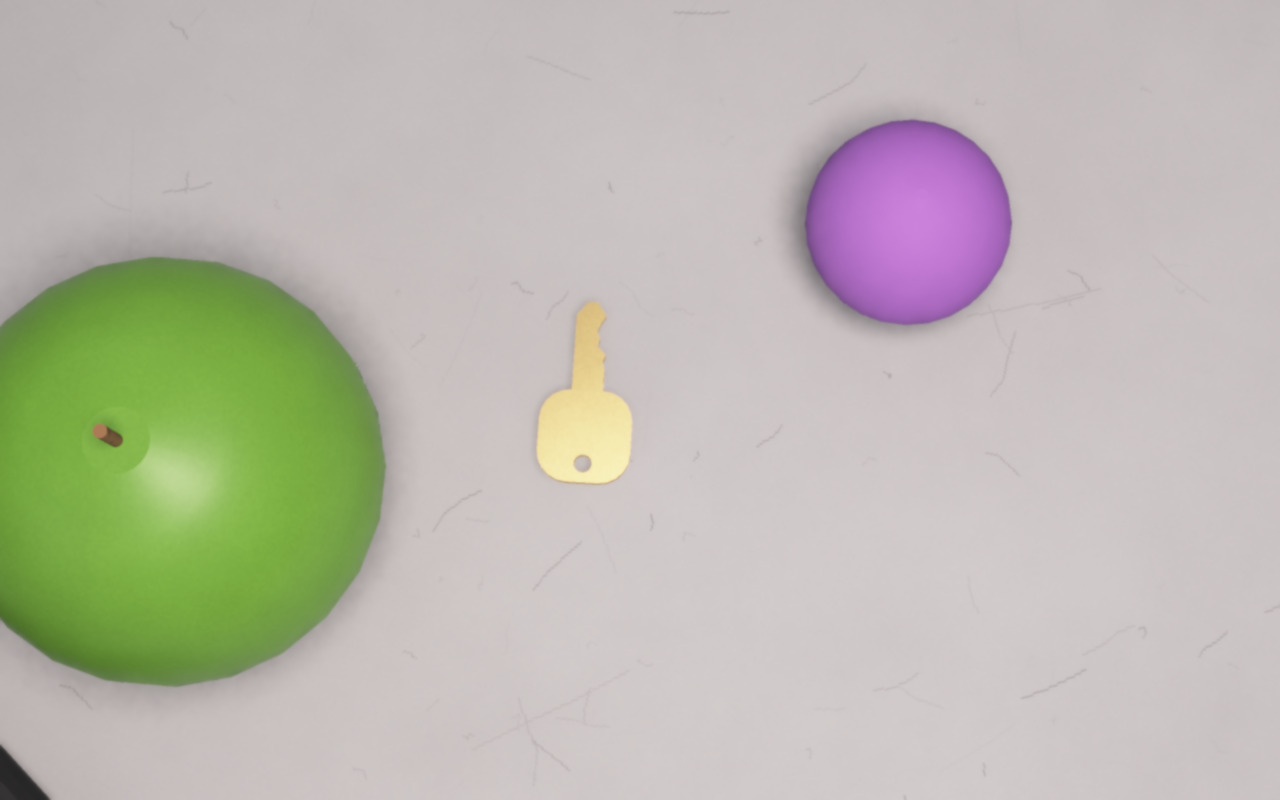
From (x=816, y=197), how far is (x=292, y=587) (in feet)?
0.436

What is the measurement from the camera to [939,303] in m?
0.388

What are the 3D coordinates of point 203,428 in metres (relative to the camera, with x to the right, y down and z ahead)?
(-0.077, 0.005, 0.337)

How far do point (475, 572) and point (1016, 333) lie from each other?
0.422 feet

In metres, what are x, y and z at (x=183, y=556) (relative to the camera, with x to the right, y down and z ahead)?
(-0.081, 0.028, 0.337)

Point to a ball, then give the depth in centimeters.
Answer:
(908,222), 37.8 centimeters

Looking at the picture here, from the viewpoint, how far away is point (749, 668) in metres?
0.404

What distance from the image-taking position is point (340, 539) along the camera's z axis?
1.168ft

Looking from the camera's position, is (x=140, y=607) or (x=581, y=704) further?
(x=581, y=704)

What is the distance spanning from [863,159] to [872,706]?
11.5cm

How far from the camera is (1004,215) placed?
388 mm

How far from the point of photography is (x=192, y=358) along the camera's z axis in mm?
341

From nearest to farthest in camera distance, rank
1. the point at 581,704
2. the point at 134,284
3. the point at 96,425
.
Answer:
the point at 96,425 < the point at 134,284 < the point at 581,704

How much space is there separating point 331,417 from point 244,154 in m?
0.097

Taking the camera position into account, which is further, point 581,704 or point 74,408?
point 581,704

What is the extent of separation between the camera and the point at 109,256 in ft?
1.378

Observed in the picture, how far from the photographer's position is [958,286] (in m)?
0.386

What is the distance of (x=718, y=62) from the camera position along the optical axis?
0.428 meters
